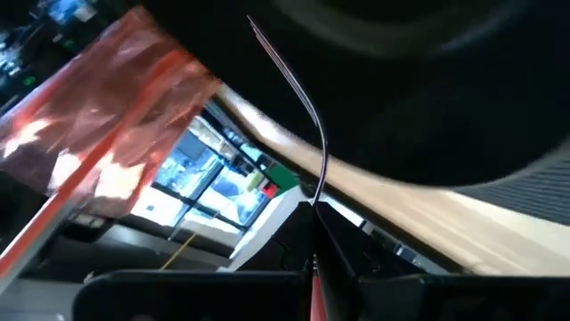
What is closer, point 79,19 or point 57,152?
point 57,152

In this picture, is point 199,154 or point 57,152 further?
point 199,154

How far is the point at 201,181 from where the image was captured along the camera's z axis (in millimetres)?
4290

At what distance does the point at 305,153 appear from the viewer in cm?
47.2

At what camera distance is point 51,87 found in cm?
15.8

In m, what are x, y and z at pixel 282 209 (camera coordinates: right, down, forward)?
(-0.092, 0.858, 5.363)

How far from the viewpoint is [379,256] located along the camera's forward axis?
0.063 m

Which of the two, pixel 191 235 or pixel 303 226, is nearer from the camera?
pixel 303 226

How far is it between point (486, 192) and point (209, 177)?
437.8 cm

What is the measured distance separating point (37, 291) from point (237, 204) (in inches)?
104.48

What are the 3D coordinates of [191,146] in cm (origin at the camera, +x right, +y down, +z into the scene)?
(-106.3, -17.7, 317.0)

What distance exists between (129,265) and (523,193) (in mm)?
4292

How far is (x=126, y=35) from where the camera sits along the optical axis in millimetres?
168

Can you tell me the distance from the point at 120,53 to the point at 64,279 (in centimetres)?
415.1

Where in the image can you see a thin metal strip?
(324,146)

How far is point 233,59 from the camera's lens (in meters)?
0.157

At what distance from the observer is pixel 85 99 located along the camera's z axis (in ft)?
0.536

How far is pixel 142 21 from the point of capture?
169 millimetres
